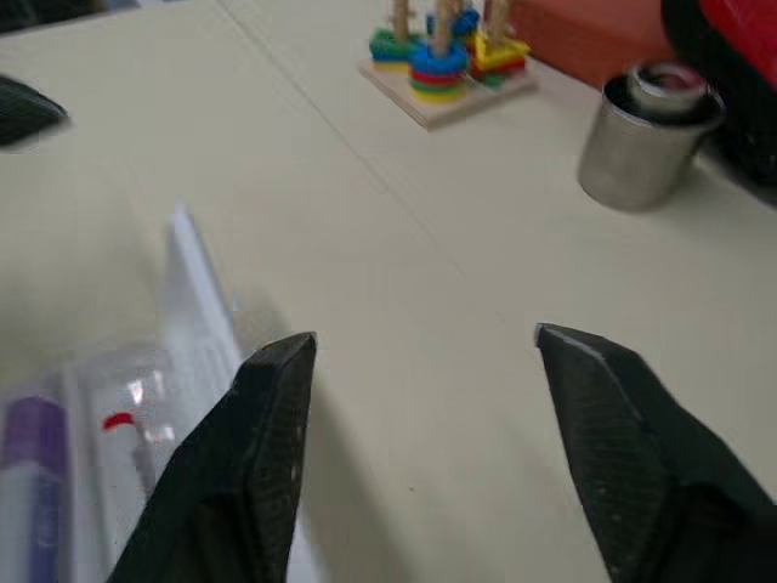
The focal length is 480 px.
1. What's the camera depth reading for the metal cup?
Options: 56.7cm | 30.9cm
30.9cm
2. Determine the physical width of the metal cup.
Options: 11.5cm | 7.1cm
7.1cm
